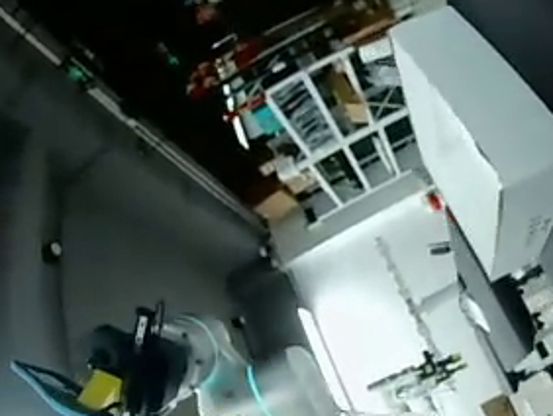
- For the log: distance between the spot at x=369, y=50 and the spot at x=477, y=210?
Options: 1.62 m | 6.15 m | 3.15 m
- 3.15 m
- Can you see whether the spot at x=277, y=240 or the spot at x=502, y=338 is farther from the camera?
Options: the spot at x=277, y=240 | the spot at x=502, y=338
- the spot at x=277, y=240
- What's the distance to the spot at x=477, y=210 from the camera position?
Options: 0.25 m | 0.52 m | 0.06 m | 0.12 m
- 0.52 m
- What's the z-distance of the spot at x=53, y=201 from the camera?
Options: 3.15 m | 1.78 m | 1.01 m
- 3.15 m
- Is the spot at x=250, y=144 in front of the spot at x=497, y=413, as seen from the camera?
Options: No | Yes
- No
